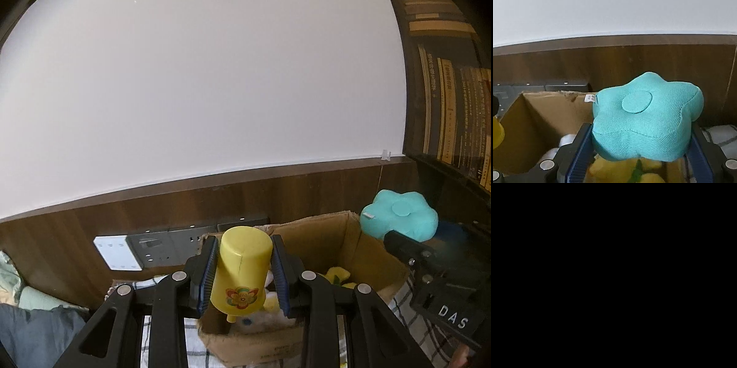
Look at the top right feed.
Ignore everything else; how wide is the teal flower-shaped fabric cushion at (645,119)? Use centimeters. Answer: About 6.7 cm, judging by the image.
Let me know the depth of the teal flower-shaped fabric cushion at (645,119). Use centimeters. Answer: Roughly 10.4 cm.
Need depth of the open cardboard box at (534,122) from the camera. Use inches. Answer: I'd estimate 11.8 in.
